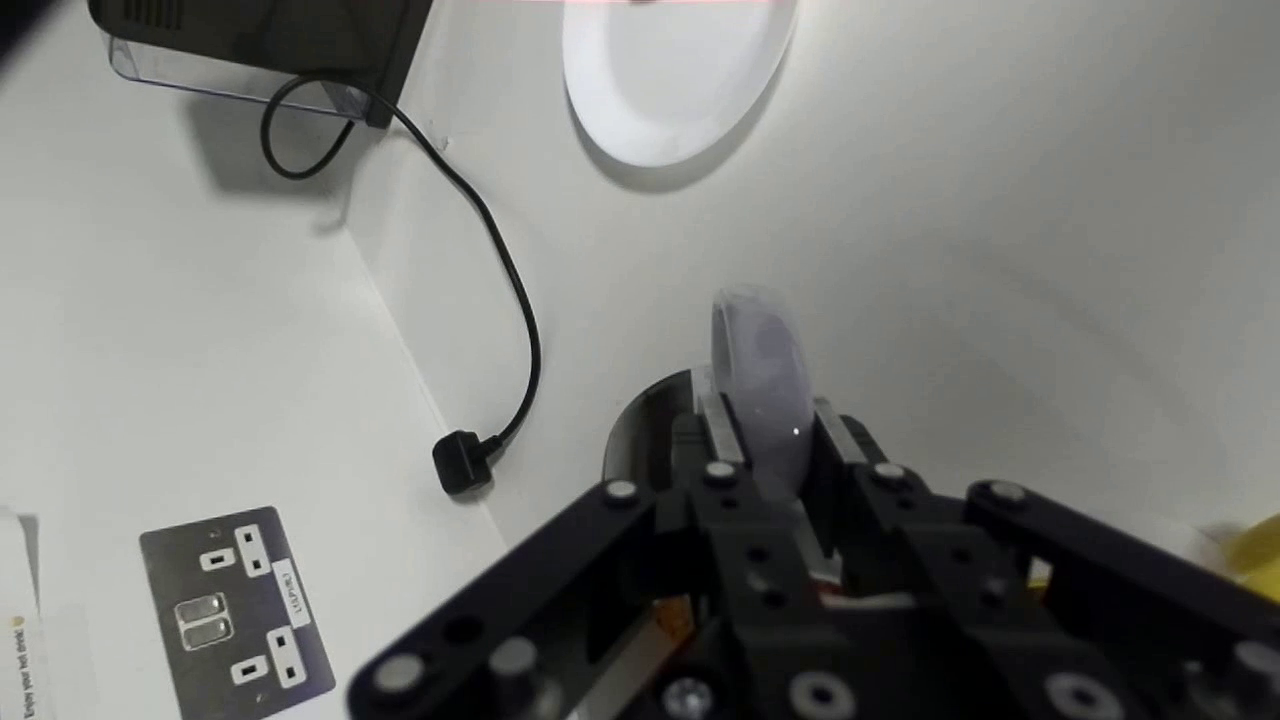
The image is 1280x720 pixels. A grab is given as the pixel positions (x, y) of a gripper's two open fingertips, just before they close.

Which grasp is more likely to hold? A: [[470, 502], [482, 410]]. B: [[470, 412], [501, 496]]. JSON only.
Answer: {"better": "B", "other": "blocked"}

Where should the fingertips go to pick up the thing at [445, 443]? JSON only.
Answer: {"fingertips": [[465, 411], [498, 504]]}

